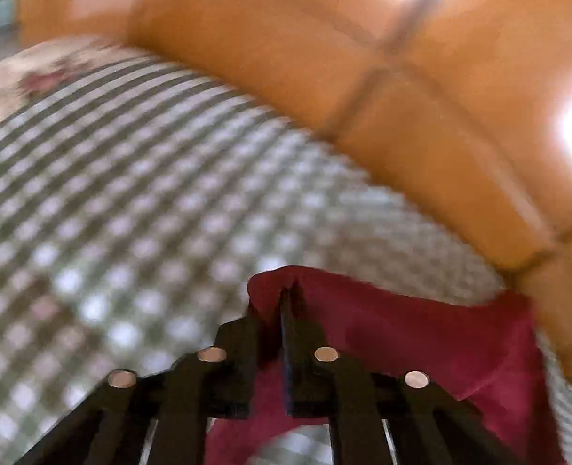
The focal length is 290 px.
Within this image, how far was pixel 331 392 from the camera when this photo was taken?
68 millimetres

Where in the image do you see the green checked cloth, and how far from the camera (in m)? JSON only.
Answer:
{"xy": [106, 205], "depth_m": 0.175}

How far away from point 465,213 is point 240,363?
1.402ft

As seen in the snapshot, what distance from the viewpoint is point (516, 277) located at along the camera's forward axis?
39.2 cm

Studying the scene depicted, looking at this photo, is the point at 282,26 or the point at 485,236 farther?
the point at 485,236

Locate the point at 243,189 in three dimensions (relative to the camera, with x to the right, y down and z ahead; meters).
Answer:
(-0.035, -0.036, 0.241)

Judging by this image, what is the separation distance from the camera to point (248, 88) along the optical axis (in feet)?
1.312

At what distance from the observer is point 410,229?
12.48 inches

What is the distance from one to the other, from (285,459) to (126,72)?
1.251 ft

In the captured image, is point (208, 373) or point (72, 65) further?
point (72, 65)

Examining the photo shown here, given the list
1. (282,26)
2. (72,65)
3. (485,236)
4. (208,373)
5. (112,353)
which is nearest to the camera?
(208,373)

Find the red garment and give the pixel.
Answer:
(435, 351)

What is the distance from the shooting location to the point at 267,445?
0.140 metres

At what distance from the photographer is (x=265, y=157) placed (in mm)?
272

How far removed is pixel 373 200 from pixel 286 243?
133 millimetres

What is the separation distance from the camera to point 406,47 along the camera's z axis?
283 mm

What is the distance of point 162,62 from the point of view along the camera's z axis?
0.957ft

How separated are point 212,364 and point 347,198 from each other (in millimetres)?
247

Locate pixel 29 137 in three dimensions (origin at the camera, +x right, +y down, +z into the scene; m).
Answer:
(-0.212, -0.080, 0.163)
